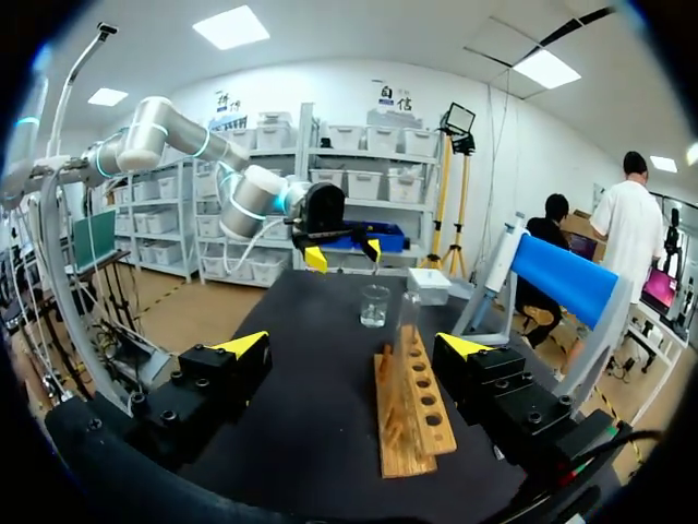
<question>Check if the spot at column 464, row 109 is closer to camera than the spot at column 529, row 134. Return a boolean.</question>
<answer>True</answer>
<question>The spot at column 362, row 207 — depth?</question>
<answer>2.42 m.</answer>
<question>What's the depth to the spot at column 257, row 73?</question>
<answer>1.95 m.</answer>
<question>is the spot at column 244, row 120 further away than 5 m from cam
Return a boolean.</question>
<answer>False</answer>
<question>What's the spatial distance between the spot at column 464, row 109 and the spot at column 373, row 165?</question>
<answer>1.04 m.</answer>
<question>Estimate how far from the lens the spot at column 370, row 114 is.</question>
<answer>2.10 m.</answer>
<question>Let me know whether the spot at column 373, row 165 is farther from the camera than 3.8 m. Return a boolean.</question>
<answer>False</answer>
